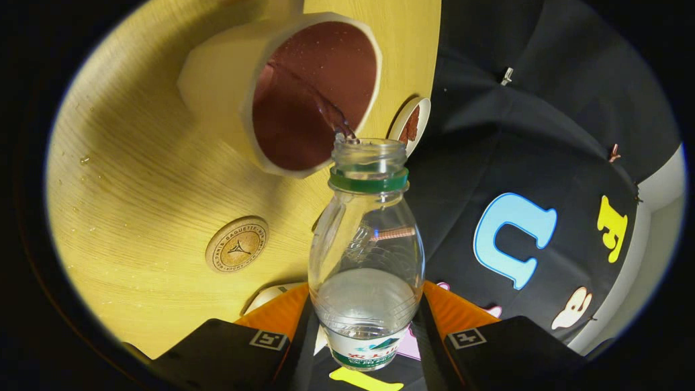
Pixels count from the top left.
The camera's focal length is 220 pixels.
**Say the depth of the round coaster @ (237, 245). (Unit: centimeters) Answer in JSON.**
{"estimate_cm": 25.8}

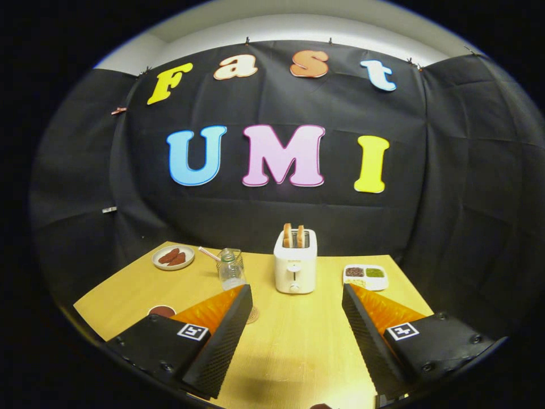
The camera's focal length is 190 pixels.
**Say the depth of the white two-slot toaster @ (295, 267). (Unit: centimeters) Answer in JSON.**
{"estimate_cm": 46.1}

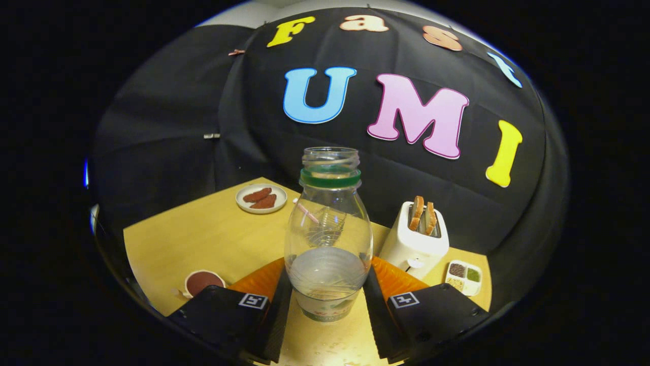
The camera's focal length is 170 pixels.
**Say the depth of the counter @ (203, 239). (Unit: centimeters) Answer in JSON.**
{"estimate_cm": 36.6}

